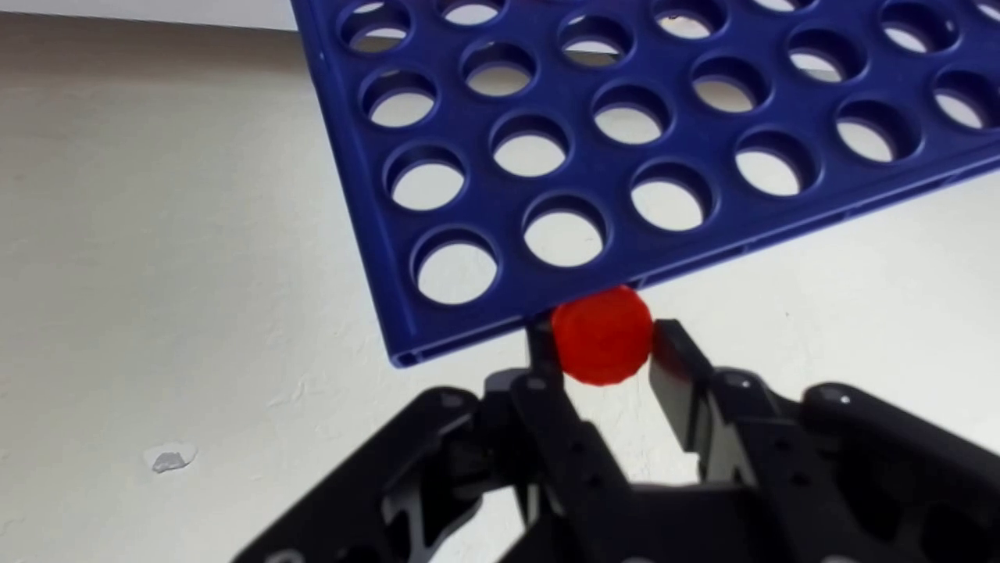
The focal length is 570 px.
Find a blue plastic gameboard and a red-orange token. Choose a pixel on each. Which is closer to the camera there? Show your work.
Blue plastic gameboard: at (897, 83), depth ~ 18.6 cm
Red-orange token: at (602, 325), depth ~ 16.0 cm
Compare the depths: 16.0 < 18.6
Answer: red-orange token
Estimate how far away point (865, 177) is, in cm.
17.4
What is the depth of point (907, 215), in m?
0.601
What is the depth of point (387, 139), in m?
0.176
